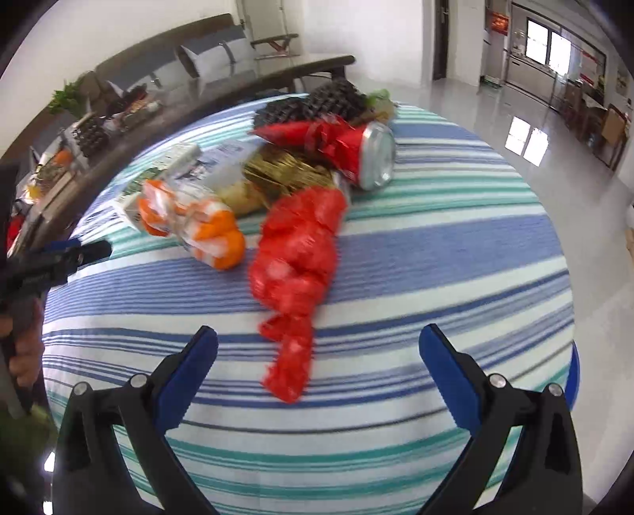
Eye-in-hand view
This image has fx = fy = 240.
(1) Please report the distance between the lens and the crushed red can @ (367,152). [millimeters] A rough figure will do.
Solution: 162 mm
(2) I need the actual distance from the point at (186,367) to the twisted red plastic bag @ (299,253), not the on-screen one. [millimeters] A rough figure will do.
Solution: 77 mm
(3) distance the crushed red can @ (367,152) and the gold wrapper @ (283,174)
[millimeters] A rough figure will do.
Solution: 64 mm
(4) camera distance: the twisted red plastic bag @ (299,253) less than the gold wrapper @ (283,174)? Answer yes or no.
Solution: yes
